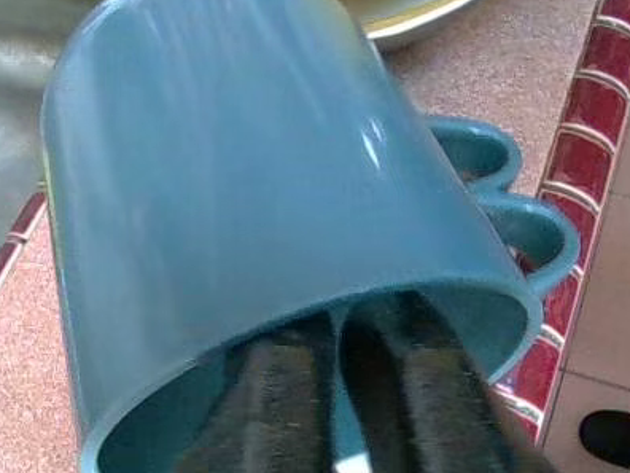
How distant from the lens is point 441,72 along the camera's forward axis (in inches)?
7.90

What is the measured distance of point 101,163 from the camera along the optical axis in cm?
10.7

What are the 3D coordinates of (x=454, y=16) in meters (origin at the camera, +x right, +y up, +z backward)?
(0.038, 0.060, -0.180)

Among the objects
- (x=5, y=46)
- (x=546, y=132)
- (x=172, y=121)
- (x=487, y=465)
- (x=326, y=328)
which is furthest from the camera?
(x=5, y=46)

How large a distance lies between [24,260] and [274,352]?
0.158 metres

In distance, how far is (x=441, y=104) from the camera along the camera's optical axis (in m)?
0.195

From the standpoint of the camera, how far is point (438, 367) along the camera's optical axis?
0.234ft

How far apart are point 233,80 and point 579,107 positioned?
0.393ft

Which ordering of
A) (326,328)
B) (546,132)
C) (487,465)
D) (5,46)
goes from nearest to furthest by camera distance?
1. (487,465)
2. (326,328)
3. (546,132)
4. (5,46)

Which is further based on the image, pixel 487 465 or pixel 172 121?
pixel 172 121

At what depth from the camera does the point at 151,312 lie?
0.287 feet

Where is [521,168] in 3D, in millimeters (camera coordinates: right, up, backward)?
(53, 18, -169)

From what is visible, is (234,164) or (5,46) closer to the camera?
(234,164)

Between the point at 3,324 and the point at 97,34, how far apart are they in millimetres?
110

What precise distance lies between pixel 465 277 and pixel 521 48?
13.4 cm

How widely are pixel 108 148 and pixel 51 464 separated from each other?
0.346 ft

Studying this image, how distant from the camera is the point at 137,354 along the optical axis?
0.282ft

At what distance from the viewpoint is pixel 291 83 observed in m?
0.109

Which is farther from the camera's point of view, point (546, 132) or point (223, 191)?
point (546, 132)

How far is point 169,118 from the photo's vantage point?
10.5 centimetres

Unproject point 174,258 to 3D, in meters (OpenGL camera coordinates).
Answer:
(-0.020, -0.003, -0.090)

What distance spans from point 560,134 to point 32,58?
1.263ft

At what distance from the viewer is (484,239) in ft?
0.328
